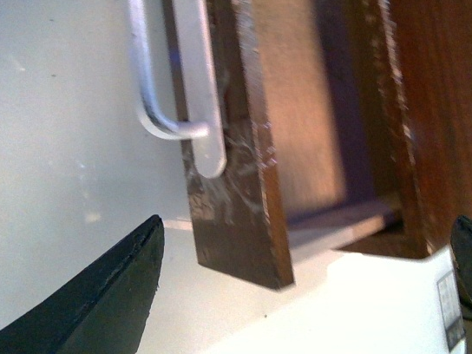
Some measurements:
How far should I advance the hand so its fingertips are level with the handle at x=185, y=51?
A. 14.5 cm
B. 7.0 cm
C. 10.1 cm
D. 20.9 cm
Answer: C
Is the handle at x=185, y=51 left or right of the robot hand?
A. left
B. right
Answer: A
